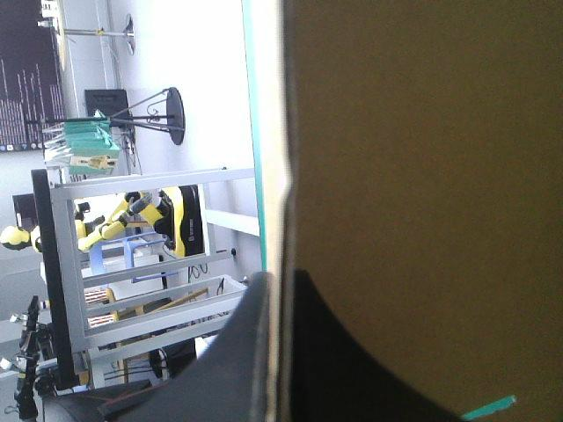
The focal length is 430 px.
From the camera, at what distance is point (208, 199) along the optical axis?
2.80m

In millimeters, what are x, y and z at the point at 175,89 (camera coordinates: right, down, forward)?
(-798, -781, 3402)

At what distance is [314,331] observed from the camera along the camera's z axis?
8.5 cm

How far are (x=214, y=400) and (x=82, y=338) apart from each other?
165.9 centimetres

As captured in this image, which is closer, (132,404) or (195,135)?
(132,404)

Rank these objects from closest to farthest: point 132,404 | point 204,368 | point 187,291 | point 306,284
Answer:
1. point 204,368
2. point 306,284
3. point 132,404
4. point 187,291

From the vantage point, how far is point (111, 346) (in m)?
1.68

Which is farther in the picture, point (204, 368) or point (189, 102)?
point (189, 102)

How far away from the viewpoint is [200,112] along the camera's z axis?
116.88 inches

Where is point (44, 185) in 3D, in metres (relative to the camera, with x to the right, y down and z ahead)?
(-0.767, -0.014, 1.444)

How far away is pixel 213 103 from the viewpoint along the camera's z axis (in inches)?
107.45

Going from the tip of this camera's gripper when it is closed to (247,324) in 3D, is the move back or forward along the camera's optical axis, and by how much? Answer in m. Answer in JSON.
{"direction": "back", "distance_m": 0.032}

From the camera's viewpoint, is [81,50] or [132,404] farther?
[81,50]

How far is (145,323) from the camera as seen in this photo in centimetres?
162.8

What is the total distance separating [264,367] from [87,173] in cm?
354.9

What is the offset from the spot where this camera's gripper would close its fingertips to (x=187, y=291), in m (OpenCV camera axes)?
(-0.585, 0.633, 2.708)

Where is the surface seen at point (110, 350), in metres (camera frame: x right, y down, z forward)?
(-0.629, 0.607, 1.650)

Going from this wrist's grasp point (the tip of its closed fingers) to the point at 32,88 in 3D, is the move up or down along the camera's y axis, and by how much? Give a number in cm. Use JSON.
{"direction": "up", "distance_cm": 108.4}

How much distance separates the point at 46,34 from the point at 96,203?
2.31 m

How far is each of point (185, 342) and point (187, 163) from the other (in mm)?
1656

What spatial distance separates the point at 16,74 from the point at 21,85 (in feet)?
0.39

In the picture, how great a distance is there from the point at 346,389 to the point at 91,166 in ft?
11.58

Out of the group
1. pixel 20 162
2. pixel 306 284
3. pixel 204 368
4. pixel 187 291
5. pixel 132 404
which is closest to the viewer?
pixel 204 368

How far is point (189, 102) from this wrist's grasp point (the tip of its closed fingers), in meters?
3.16

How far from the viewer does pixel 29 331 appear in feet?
6.02

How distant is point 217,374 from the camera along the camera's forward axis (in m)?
0.07

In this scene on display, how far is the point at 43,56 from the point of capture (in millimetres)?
4609
